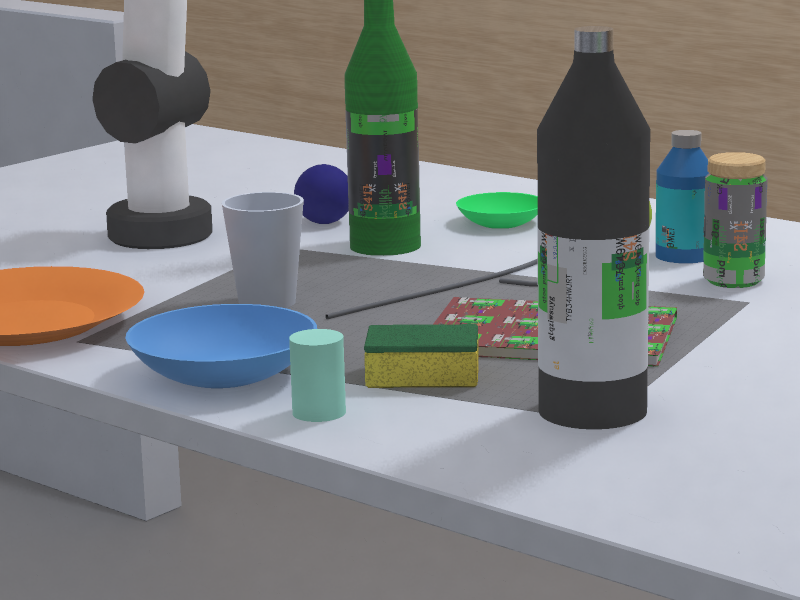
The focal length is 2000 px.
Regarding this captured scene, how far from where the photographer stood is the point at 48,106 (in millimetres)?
3560

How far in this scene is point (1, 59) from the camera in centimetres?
361.7

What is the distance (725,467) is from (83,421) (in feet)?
7.762

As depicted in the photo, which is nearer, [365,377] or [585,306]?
[585,306]

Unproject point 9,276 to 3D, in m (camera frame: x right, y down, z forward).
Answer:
(-0.387, -0.023, 1.978)

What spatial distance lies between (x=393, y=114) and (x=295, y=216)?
21.7 cm

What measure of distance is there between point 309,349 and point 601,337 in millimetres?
233

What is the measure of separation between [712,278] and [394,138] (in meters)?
0.361

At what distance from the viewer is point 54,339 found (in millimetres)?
1828

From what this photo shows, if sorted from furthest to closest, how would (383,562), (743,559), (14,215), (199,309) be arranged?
1. (383,562)
2. (14,215)
3. (199,309)
4. (743,559)

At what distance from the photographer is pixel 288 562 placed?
136.55 inches

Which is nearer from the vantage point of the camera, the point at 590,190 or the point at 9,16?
the point at 590,190

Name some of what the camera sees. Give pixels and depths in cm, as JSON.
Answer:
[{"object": "sponge", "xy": [421, 356], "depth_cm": 167.6}, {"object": "bowl", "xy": [218, 342], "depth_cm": 178.3}]

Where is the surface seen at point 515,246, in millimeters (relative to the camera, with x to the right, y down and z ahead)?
(123, -57, 2119)

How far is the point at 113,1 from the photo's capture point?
5.842 m

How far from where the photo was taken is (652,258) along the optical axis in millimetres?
2060

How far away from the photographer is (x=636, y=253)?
155.0 cm

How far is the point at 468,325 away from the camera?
1.726 meters
